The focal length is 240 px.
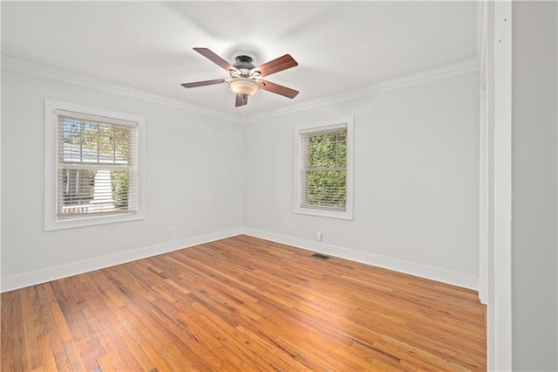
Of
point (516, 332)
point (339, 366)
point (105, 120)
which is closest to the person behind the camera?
point (516, 332)

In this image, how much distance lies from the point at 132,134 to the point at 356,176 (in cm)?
349

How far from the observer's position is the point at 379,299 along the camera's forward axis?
2553 mm

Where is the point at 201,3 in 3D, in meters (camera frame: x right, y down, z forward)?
(-0.59, -1.39, 1.85)

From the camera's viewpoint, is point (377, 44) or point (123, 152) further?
point (123, 152)

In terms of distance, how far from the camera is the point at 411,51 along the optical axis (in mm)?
2541

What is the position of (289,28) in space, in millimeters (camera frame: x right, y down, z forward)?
(89, -1390, 2150)

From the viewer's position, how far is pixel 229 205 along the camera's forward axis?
16.8 ft

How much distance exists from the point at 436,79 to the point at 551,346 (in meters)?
3.15

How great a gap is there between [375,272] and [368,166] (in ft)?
4.86

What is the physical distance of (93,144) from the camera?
3.36m

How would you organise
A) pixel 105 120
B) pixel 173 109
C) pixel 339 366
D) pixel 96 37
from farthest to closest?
pixel 173 109 → pixel 105 120 → pixel 96 37 → pixel 339 366

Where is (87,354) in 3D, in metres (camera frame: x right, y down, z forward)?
(-1.38, 1.21, 1.76)

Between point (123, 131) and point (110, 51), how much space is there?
1.37 meters

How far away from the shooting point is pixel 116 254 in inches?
139

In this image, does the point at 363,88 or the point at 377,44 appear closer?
the point at 377,44

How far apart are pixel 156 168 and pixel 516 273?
14.0ft

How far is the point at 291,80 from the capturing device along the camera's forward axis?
331 cm

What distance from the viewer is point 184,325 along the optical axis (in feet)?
6.84

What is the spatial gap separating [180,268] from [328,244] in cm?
227

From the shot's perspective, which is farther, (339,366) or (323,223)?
(323,223)

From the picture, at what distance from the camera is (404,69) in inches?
116

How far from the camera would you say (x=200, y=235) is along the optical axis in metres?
4.58
